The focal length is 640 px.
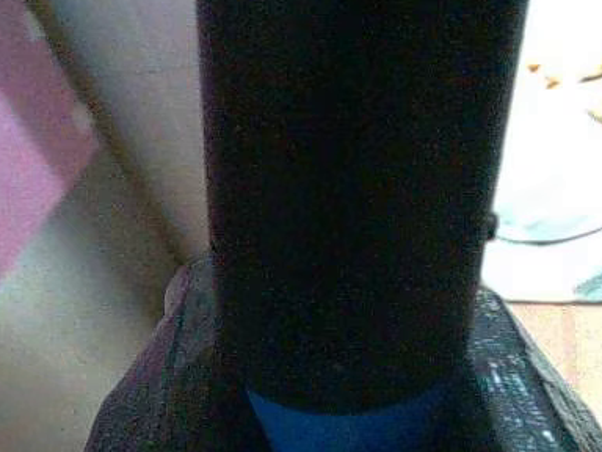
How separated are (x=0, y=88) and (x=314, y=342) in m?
0.780

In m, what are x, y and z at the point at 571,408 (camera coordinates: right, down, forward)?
(0.026, 0.018, 0.063)

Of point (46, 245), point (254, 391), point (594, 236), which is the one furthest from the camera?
point (594, 236)

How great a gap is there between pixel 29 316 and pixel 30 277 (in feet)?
0.158

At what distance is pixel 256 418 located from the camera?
0.064 m

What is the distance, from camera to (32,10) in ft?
2.605

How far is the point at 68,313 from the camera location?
0.830 m

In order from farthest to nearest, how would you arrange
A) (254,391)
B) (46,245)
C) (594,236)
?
1. (594,236)
2. (46,245)
3. (254,391)

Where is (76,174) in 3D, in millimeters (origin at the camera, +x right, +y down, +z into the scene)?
(-305, -69, 845)

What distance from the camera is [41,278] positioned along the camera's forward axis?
2.569 ft

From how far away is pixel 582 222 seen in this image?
3.859 ft

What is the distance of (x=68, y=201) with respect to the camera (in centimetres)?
83.4

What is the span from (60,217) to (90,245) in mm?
71

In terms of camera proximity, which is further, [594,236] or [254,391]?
[594,236]

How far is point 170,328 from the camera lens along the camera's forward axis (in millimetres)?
70

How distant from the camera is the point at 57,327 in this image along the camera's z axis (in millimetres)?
810

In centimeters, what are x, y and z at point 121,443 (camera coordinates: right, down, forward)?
(-1.7, 2.1, 5.9)

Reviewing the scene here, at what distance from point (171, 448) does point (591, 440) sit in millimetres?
39

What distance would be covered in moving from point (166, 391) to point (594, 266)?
115.4cm

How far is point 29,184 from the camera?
2.503 ft
